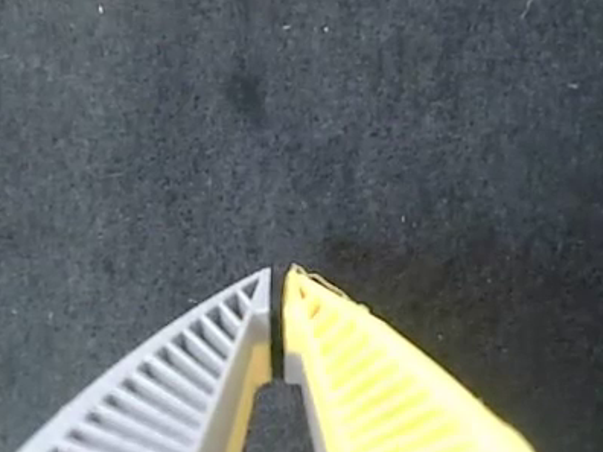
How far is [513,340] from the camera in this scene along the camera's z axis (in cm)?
14.9

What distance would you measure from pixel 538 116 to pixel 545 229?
0.95 inches

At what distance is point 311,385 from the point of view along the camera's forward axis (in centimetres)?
10.7

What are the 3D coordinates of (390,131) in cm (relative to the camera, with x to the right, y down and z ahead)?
(2.0, -2.1, 15.2)

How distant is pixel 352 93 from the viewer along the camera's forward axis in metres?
0.15

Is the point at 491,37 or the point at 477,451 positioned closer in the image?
the point at 477,451

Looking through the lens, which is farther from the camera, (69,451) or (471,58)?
(471,58)

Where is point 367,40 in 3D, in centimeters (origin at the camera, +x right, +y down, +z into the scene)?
(1.5, -4.1, 15.2)

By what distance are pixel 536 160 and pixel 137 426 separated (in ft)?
0.32

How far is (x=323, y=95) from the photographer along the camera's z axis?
0.503 feet

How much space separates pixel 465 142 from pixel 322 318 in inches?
2.17

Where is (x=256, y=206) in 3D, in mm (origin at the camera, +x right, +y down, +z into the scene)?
(-10, -4, 156)

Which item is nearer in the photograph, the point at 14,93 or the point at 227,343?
the point at 227,343

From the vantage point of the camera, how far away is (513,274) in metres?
0.15

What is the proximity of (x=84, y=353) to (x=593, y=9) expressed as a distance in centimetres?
13.5

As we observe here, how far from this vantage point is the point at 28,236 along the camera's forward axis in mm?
163

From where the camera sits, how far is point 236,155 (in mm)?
156

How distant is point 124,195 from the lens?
160mm

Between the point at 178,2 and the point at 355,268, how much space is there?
0.07 metres

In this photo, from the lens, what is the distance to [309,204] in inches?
6.07

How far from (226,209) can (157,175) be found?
18 millimetres
